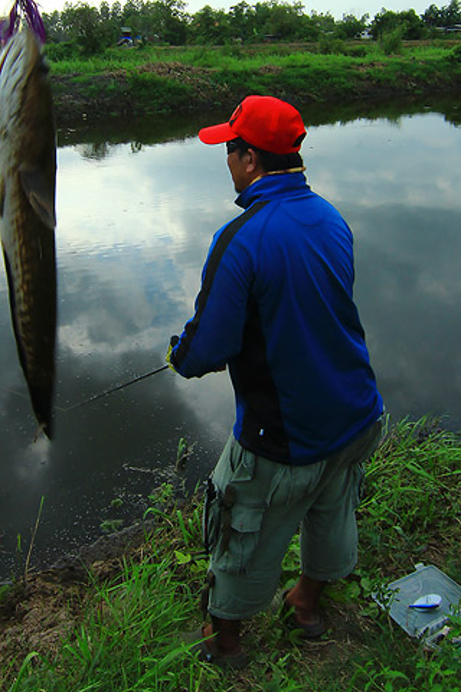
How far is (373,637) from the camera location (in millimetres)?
2642

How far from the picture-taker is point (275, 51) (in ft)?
96.0

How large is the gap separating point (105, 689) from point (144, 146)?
12.5m

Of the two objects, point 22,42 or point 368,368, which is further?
point 368,368

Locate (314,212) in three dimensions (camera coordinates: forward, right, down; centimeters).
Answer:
(191, 26, -41)

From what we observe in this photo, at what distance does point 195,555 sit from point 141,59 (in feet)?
67.6

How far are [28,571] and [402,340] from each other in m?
3.65

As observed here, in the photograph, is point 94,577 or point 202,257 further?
point 202,257

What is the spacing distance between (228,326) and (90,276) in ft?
16.6

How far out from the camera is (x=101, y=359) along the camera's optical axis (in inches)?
209

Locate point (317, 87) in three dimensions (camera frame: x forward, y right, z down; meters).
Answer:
(21.16, 3.06, -9.04)

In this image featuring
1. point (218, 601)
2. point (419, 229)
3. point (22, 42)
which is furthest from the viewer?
point (419, 229)

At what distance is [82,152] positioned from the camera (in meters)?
12.6

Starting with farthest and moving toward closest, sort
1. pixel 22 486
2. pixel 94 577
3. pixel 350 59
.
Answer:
pixel 350 59, pixel 22 486, pixel 94 577

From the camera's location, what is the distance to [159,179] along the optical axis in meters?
10.5

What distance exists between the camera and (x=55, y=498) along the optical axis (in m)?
4.04

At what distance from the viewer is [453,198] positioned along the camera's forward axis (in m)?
9.72

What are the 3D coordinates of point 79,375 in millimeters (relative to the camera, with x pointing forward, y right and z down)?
(5112, -1208, 214)

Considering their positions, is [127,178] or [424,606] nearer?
[424,606]

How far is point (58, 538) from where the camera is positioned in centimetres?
379

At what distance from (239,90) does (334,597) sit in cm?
1856

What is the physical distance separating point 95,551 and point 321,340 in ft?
7.26

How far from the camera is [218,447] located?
447 cm
